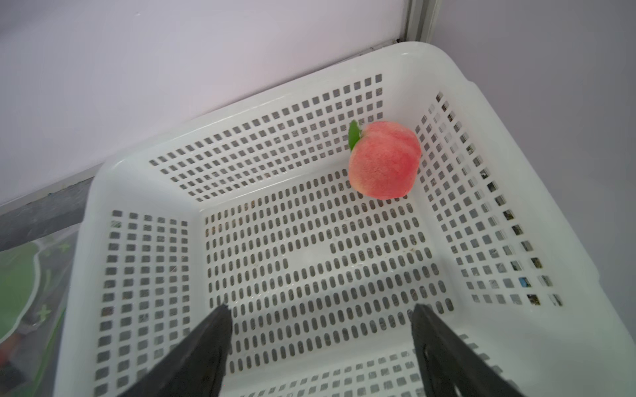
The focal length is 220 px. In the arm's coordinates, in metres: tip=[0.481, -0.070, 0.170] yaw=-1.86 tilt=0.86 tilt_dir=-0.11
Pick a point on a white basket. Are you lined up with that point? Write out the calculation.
White basket: pixel (429, 55)
Spot straight below the gripper: (349, 301)
Gap right in the image ≈ 0.083 m
Gap up in the image ≈ 0.181 m
Image right, in the arm's axes = (cos(yaw), sin(yaw)) = (cos(-1.86), sin(-1.86)) = (-0.285, -0.958)
Image up, in the arm's axes = (-sin(yaw), cos(yaw)) = (0.958, -0.285)
Move = gap right × image right + gap up × image up = 0.083 × (-0.285, -0.958) + 0.181 × (0.958, -0.285) = (0.150, -0.131) m
Target = tip + move = (0.481, -0.070) + (0.150, -0.131) = (0.631, -0.201) m
Length of the move = √(0.150² + (-0.131)²) = 0.199 m
Lined up (within 0.02 m)? 0.199 ≥ 0.02, so no
